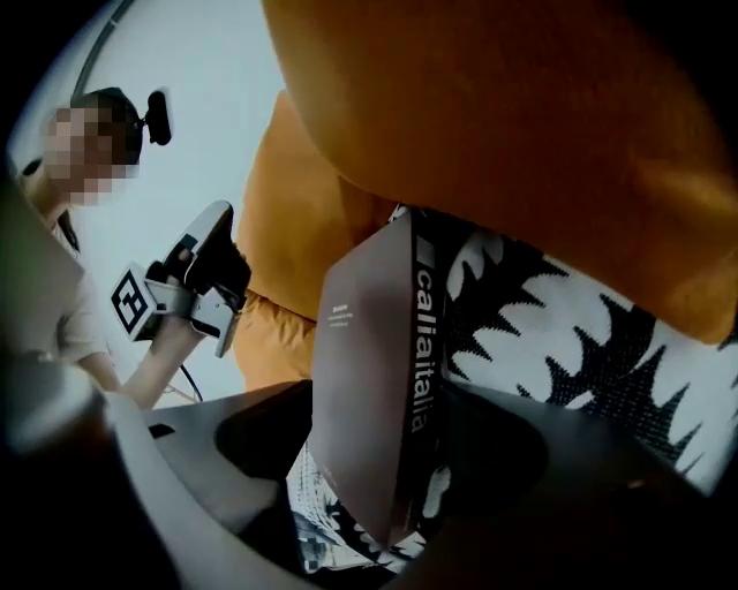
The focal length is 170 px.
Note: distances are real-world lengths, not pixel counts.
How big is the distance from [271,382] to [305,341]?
0.676ft

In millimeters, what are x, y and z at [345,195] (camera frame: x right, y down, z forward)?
(-46, -180, 293)

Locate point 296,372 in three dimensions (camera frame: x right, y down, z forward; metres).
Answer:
(-0.201, 0.216, 0.431)

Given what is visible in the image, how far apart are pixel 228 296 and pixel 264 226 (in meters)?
0.21

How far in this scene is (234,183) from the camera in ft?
1.51

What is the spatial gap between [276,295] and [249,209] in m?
0.22

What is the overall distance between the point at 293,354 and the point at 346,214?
1.190 feet

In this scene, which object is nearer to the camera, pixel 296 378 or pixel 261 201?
pixel 261 201

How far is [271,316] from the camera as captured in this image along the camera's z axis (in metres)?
0.43

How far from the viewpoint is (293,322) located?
17.08 inches

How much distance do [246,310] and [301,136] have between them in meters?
0.44

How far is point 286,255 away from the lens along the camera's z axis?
349mm

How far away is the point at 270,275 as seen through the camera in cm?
38.2

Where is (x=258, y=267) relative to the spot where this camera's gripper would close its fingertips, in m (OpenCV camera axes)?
(-0.261, -0.115, 0.269)

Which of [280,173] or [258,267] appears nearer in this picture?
[280,173]

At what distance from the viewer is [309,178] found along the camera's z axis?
0.926 feet

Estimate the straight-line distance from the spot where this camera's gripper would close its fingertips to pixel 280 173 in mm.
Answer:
381

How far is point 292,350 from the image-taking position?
421mm

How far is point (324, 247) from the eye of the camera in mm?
337

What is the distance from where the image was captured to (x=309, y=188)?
0.29 metres

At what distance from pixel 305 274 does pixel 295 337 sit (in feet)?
0.56

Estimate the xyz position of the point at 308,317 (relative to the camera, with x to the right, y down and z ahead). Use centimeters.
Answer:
(-16.2, 6.2, 43.7)

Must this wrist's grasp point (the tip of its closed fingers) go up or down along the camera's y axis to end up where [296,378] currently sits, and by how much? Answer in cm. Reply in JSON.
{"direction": "down", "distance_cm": 18.3}
